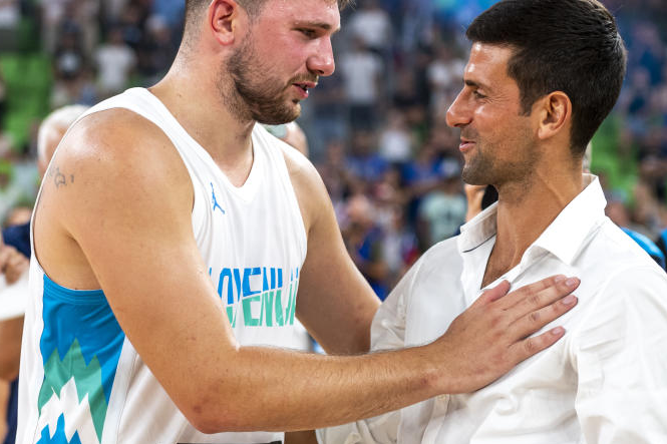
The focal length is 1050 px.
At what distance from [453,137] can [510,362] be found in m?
11.5

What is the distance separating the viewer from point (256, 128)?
9.13 feet

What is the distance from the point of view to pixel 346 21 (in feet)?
53.7

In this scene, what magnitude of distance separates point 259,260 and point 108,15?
1360 cm

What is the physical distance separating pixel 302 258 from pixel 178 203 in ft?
1.75

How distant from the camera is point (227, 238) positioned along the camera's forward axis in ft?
7.86

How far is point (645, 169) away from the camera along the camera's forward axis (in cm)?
1262

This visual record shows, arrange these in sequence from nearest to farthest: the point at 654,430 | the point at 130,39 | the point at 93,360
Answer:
1. the point at 654,430
2. the point at 93,360
3. the point at 130,39

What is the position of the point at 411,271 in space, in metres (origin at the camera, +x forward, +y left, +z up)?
(2.66, -0.20, -0.12)

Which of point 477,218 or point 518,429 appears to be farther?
point 477,218

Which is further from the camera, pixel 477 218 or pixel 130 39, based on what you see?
pixel 130 39

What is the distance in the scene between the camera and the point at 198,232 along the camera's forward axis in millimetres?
2323

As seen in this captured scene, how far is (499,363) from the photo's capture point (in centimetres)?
217

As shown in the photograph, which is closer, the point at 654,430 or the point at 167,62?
the point at 654,430

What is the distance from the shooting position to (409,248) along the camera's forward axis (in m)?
11.9

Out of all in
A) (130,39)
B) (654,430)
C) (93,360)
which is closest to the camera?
(654,430)

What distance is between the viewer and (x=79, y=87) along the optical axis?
13.9m

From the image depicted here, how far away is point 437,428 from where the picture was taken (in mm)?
2319

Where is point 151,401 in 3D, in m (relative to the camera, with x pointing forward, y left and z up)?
(2.38, 0.41, -0.41)

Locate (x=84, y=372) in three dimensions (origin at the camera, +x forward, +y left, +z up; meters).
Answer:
(2.40, 0.57, -0.34)

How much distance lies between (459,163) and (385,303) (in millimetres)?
9758

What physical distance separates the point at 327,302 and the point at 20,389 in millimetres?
832

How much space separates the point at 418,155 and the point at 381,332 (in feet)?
36.9
